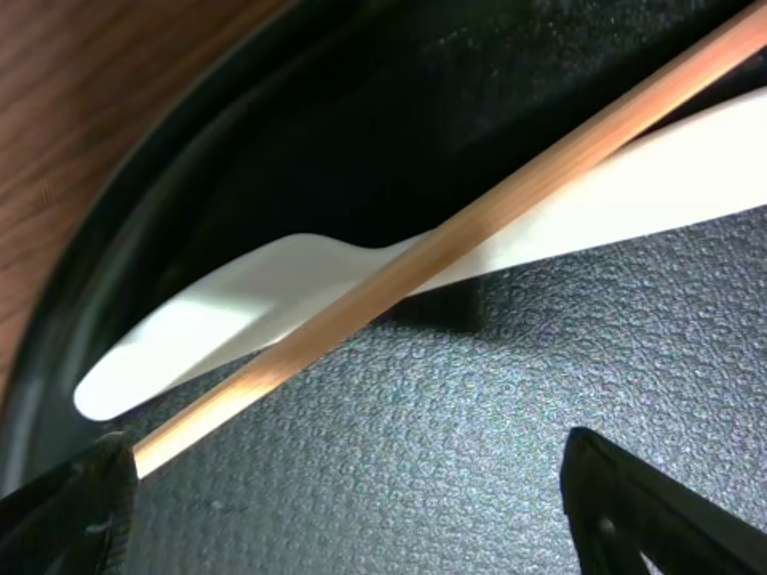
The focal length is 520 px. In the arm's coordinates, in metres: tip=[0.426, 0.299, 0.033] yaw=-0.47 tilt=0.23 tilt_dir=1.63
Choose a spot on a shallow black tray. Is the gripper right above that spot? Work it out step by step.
Shallow black tray: at (671, 341)
Going straight down, the gripper lands at: (362, 392)
Gap right in the image ≈ 0.070 m
Gap up in the image ≈ 0.017 m
Image right, in the arm's axes = (cos(yaw), sin(yaw)) = (cos(-0.47), sin(-0.47)) = (0.892, -0.453)
Image up, in the arm's axes = (-sin(yaw), cos(yaw)) = (0.453, 0.892)
Move = gap right × image right + gap up × image up = 0.070 × (0.892, -0.453) + 0.017 × (0.453, 0.892) = (0.070, -0.017) m
New position = tip + move = (0.426, 0.299) + (0.070, -0.017) = (0.496, 0.282) m
Distance to move = √(0.070² + (-0.017)²) = 0.072 m
Lined up (within 0.02 m)? 0.072 ≥ 0.02, so no
